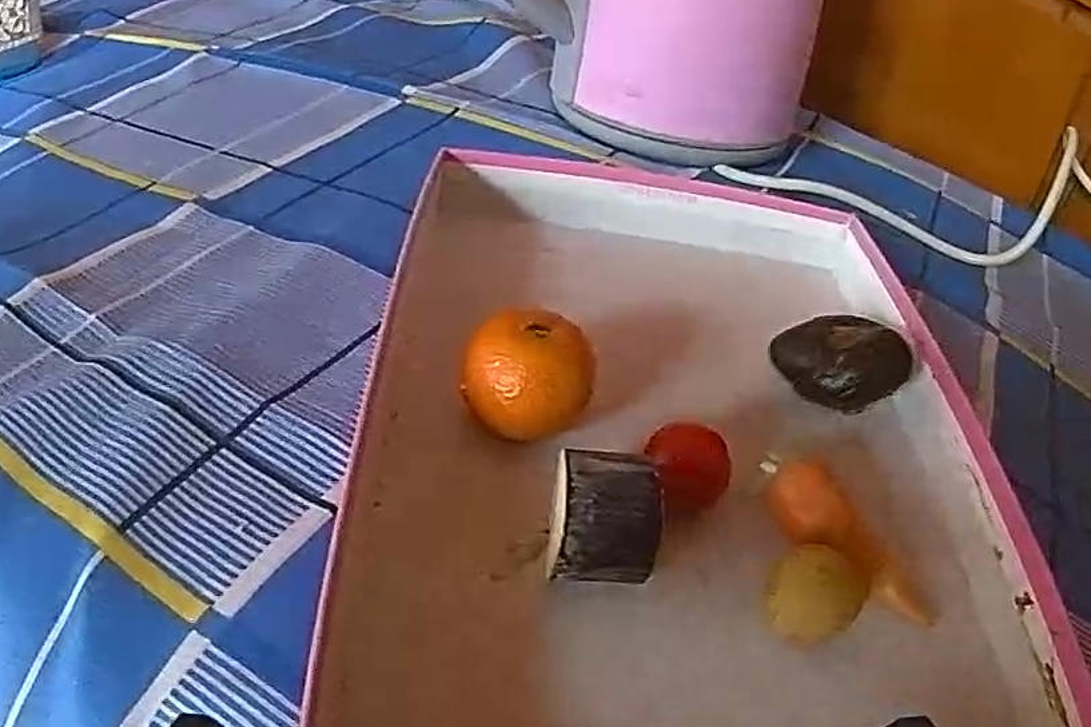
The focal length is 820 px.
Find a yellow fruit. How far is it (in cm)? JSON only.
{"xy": [816, 588], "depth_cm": 19.7}
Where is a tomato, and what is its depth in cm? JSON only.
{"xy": [688, 467], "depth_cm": 22.2}
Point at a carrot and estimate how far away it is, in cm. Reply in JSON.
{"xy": [823, 513], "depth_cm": 22.0}
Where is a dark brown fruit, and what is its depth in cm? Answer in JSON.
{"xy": [836, 358], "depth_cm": 26.4}
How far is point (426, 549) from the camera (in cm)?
21.3
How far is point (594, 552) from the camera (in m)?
0.20
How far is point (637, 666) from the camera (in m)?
0.20
